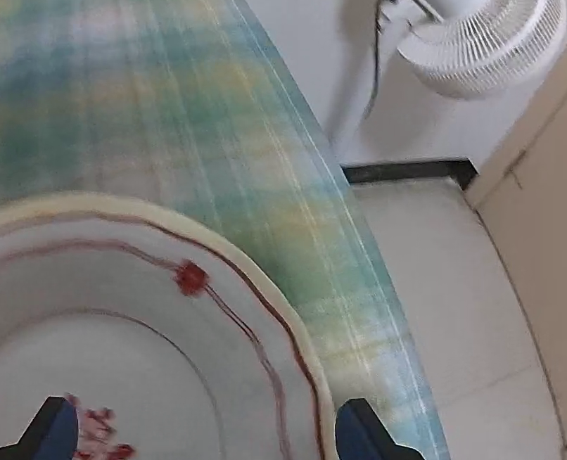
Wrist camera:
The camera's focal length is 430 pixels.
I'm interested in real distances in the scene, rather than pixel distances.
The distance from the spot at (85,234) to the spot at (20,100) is 176 mm.
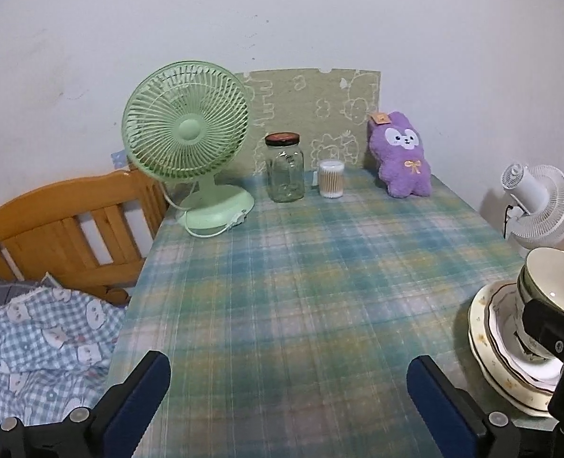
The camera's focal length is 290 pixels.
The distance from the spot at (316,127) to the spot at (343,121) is 69 mm.
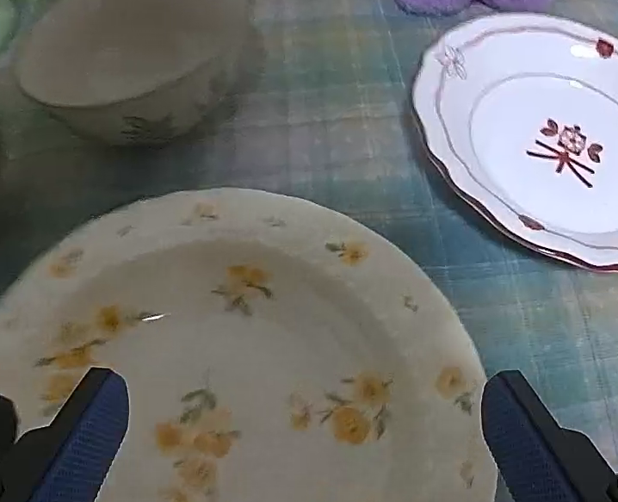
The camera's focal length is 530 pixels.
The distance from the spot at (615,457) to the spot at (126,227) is 230 mm.
